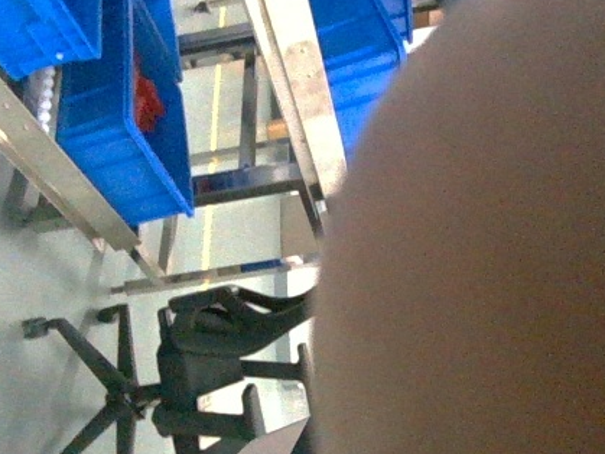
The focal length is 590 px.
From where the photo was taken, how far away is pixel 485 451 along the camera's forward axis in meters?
0.059

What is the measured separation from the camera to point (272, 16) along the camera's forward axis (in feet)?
2.951

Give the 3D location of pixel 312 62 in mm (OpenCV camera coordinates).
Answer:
(16, -276, 970)

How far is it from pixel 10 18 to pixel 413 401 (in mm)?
1118

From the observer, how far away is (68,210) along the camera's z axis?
1335 millimetres

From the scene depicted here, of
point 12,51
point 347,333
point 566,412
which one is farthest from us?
point 12,51

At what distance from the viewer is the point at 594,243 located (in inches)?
2.12

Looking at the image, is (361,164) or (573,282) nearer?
(573,282)

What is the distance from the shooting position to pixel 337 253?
7.9cm

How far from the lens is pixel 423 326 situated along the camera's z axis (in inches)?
2.55

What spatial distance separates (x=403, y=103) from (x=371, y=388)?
0.037 meters

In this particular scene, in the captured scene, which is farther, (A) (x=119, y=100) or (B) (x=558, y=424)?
(A) (x=119, y=100)

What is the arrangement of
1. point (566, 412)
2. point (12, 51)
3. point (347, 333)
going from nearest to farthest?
point (566, 412)
point (347, 333)
point (12, 51)

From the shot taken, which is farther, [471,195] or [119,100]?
[119,100]

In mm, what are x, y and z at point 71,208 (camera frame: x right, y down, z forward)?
(-508, -41, 1332)

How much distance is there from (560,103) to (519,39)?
0.035 feet

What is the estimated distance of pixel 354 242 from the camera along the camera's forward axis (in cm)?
7.6

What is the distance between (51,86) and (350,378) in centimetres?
135.7

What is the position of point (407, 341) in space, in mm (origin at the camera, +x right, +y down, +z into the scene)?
(12, 13, 66)

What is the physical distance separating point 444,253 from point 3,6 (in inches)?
43.54

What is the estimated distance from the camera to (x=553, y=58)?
61 millimetres

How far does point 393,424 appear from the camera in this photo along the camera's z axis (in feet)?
0.223
